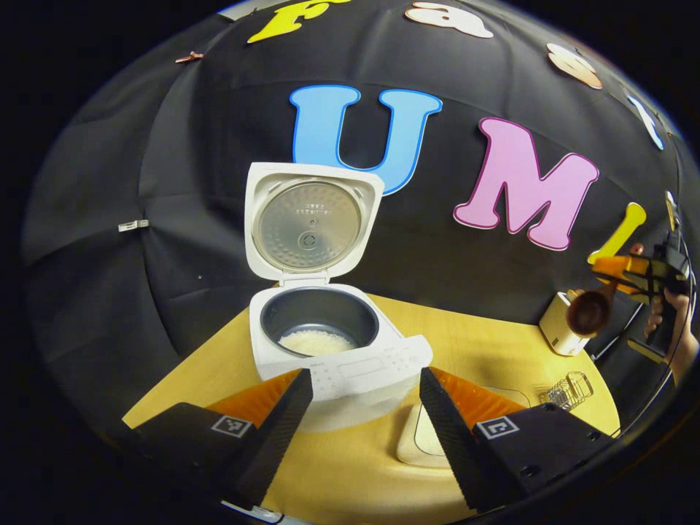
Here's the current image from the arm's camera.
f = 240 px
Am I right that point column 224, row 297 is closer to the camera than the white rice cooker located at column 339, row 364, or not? no
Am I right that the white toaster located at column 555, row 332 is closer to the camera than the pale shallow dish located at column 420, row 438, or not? no
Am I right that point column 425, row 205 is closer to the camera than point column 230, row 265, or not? yes
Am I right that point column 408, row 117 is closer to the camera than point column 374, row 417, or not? no
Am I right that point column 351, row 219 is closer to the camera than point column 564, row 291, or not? yes
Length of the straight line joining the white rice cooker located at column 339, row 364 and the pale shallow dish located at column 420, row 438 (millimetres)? approximately 236 mm
